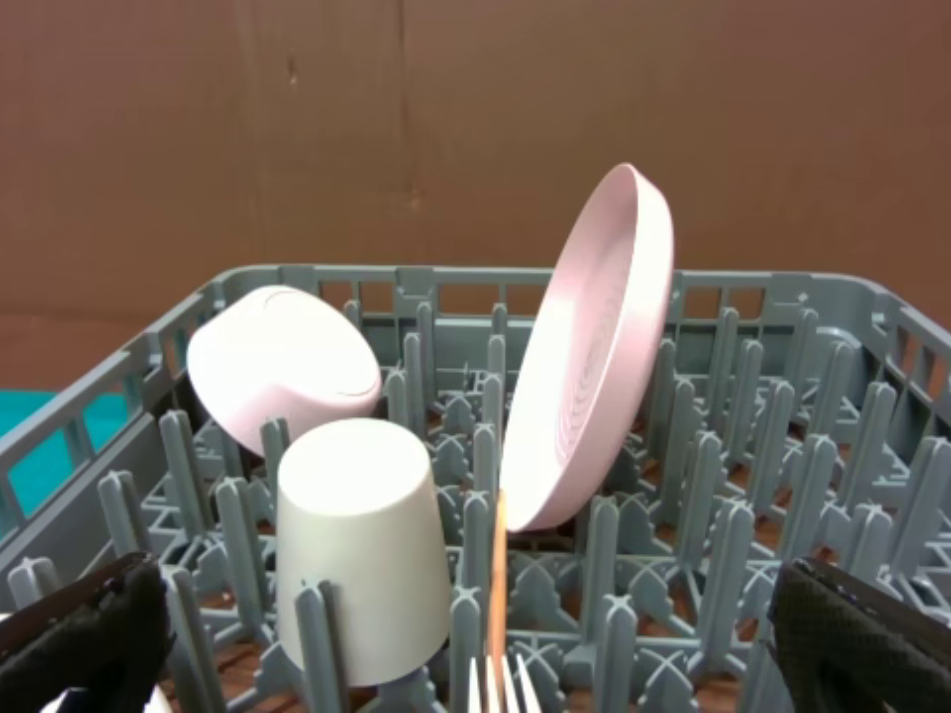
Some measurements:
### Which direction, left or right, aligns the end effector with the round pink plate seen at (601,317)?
Right

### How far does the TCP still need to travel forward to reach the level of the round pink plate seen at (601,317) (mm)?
267 mm

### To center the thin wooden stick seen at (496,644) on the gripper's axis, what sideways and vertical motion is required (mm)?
9 mm right, 125 mm down

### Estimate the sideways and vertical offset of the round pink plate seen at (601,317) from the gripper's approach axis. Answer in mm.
72 mm right, 61 mm down

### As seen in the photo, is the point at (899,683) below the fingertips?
Yes

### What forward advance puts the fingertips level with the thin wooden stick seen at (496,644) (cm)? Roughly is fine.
10 cm

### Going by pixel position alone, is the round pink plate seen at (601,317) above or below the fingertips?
Above

